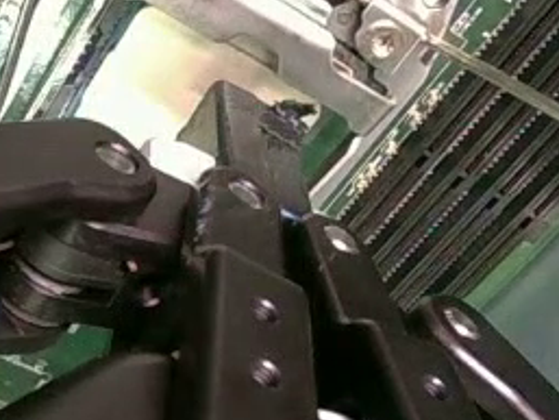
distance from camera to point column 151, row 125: 17.3 centimeters
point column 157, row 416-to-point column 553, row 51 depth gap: 10.0 centimeters
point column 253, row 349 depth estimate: 8.6 centimeters
